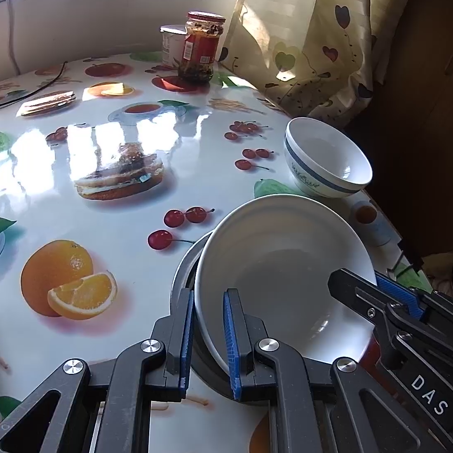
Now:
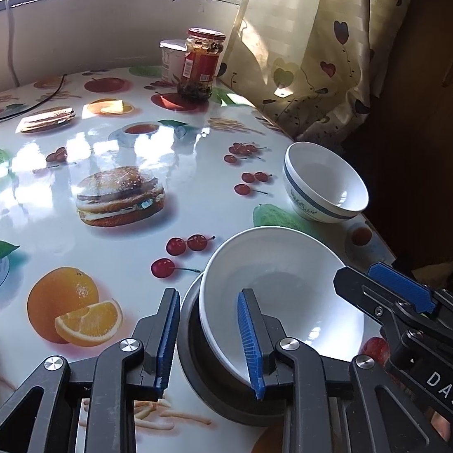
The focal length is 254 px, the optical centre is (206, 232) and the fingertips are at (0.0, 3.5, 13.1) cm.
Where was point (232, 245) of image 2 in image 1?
[232, 221]
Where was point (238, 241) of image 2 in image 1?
[239, 216]
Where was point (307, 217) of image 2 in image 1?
[309, 192]
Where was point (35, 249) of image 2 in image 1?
[31, 224]
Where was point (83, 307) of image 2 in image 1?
[77, 279]
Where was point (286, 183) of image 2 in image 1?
[288, 157]
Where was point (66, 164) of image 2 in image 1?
[65, 143]
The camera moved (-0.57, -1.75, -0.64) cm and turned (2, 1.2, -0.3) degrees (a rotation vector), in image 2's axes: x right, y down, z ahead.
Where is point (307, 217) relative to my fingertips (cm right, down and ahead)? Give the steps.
In image 1: (309, 192)
Lens distortion: too large to triangulate
Depth ~ 27.9 cm
Right of the camera ~ 11.8 cm
Down from the camera ~ -1.7 cm
Offset = (right, down, depth) - fingertips = (11.8, -1.7, 27.9) - (0.0, 3.5, 13.1) = (11.8, -5.2, 14.8) cm
Between the fingers? no
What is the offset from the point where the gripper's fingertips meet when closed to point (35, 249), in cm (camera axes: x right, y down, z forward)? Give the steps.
In image 1: (31, 224)
Lens distortion: too large to triangulate
Depth ~ 19.1 cm
Right of the camera ~ -15.5 cm
Down from the camera ~ 1.6 cm
Offset = (right, down, depth) - fingertips = (-15.5, 1.6, 19.1) - (0.0, 3.5, 13.1) = (-15.5, -1.9, 6.0) cm
Between the fingers? no
